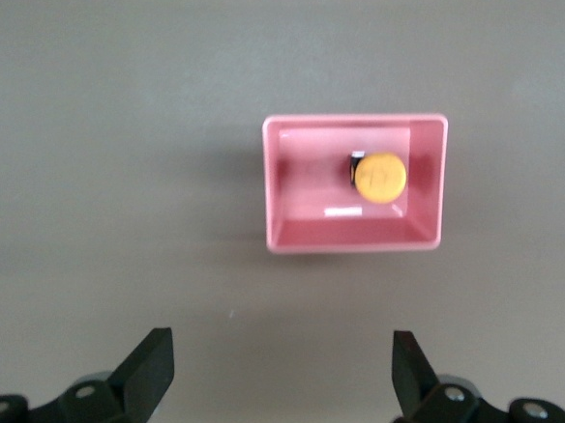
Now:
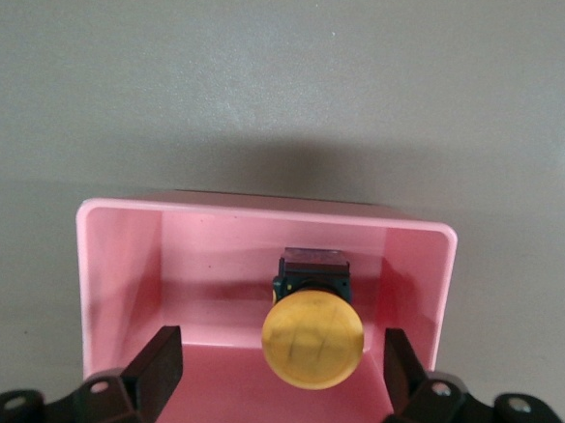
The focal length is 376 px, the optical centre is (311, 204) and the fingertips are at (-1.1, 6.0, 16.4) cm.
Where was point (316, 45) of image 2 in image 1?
[360, 32]
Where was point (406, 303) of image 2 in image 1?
[425, 170]
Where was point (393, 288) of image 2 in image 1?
[416, 167]
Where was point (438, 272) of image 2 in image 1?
[440, 144]
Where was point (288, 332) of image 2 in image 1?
[369, 171]
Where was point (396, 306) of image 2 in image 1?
[419, 177]
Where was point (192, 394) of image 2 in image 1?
[313, 232]
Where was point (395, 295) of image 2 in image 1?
[418, 170]
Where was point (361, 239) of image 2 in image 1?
[395, 141]
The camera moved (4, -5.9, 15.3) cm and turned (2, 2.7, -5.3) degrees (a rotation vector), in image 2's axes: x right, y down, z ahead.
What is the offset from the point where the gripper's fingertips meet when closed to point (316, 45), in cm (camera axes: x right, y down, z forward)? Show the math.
Match in image 1: (360, 32)
Lens distortion: small
With the camera's turn undone = (360, 32) rotated by (-2, -2.7, 5.3) degrees = (356, 53)
Disparity in x = 356 − 316 = 40 px
Pixels from centre = 356 − 311 = 45 px
Depth = (focal length × move right − pixels from centre × move ahead) / disparity = (376 × 4 − 45 × 15.3) / 40 = (1504 − 688.5) / 40 = 815.5 / 40 = 20.4 cm
Right of the camera = (x − centre x) × depth / focal length = (316 − 311) × 20.4 / 376 = 0.3 cm
Down from the camera = (y − centre y) × depth / focal length = (45 − 204) × 20.4 / 376 = -8.6 cm
From the fingertips = (right, down, depth) − fingertips = (0.3, -8.6, 20.4) − (-1.1, 6.0, 16.4) = (1.4, -14.6, 4.0) cm
Is that point where the fingertips would close? no
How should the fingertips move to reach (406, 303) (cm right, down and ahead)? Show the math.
Match in image 1: (425, 170)
Lens distortion: small
With the camera's turn undone = (425, 170) rotated by (-2, -2.7, 5.3) degrees = (408, 193)
Disparity in y = 193 − 303 = -110 px
Pixels from centre = 193 − 204 = -11 px
Depth = (focal length × move down − pixels from centre × move ahead) / disparity = (376 × (-5.9) − (-11) × 15.3) / (-110) = (-2218.4 − (-168.3)) / (-110) = -2050.1 / (-110) = 18.6 cm
Right of the camera = (x − centre x) × depth / focal length = (406 − 311) × 18.6 / 376 = 4.7 cm
Down from the camera = (y − centre y) × depth / focal length = (303 − 204) × 18.6 / 376 = 4.9 cm
From the fingertips = (right, down, depth) − fingertips = (4.7, 4.9, 18.6) − (-1.1, 6.0, 16.4) = (5.8, -1.1, 2.2) cm
Is that point where the fingertips would close? no
